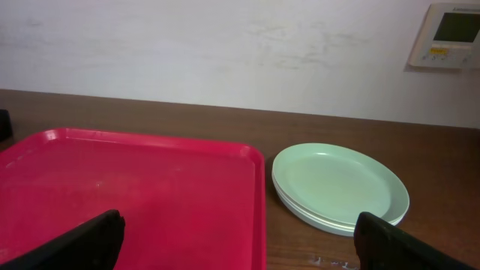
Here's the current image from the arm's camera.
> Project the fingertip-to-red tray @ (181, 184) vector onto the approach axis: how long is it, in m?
0.226 meters
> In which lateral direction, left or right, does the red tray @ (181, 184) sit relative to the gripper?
left
